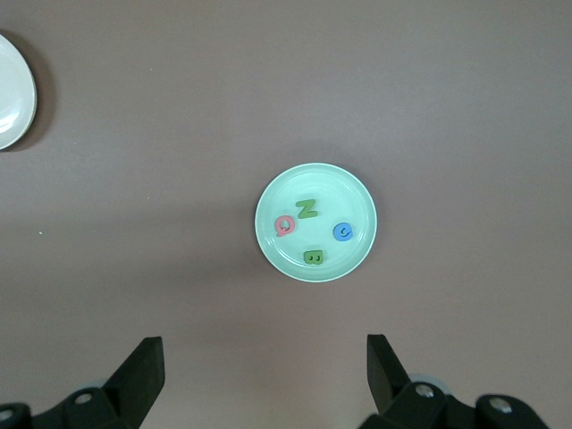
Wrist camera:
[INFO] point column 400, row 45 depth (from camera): 0.537 m
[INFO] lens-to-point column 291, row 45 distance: 0.545 m
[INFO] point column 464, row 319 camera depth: 0.603 m
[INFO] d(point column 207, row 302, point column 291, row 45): 0.459 m
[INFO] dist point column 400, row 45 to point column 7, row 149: 0.684 m
